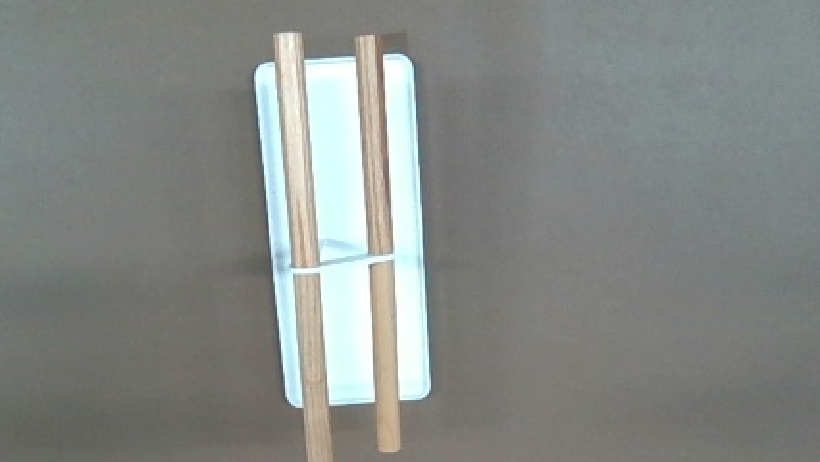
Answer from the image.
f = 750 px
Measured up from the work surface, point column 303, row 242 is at 5.0 in.
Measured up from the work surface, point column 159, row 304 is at 0.0 in.
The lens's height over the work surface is 20.8 in.
